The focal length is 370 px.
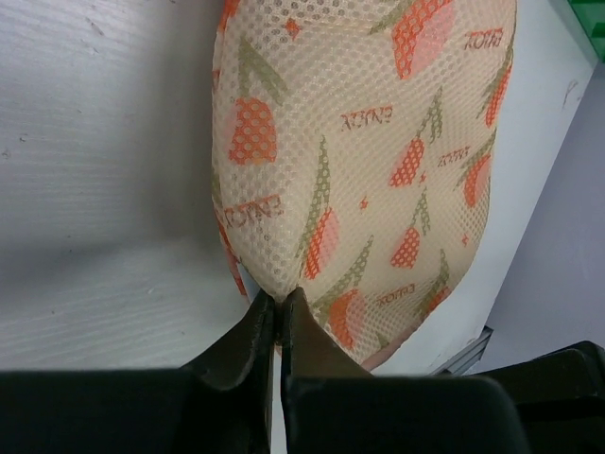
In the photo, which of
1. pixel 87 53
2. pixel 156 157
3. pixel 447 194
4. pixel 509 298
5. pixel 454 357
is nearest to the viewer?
pixel 87 53

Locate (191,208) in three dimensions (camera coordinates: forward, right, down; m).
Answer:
(0.167, -0.053, -0.010)

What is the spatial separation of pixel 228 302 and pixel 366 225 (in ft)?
0.301

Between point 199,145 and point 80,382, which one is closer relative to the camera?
point 80,382

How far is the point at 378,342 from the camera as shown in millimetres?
184

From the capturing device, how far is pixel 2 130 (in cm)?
11.2

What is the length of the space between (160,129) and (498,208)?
464mm

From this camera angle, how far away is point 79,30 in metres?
0.116

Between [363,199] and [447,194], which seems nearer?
[363,199]

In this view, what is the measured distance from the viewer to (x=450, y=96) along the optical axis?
0.160 m

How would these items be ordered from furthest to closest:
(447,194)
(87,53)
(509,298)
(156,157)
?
(509,298) > (447,194) > (156,157) > (87,53)

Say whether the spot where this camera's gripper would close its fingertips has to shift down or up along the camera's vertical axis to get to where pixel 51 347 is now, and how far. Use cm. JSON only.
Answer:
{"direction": "down", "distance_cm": 2.3}

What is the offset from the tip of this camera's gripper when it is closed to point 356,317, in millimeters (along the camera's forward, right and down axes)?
(28, 31, 17)

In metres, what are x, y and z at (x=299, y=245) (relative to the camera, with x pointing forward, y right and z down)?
(0.133, -0.003, 0.006)

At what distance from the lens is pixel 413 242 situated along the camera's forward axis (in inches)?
7.22

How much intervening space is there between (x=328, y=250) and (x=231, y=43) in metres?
0.083

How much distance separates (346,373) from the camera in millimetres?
73

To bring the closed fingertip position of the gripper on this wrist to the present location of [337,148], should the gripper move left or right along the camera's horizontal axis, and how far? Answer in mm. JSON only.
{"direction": "right", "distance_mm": 19}

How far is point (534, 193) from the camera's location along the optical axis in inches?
23.31

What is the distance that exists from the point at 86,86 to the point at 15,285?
7.4 cm

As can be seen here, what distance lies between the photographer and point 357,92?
135 mm

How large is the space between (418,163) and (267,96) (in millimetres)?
81

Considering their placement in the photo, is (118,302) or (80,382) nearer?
(80,382)

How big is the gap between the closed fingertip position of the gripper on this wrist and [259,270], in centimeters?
2.5

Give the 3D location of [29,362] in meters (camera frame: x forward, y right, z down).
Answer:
(0.142, -0.109, 0.052)

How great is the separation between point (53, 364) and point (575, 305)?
77.0 centimetres

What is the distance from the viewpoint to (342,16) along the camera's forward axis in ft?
0.403
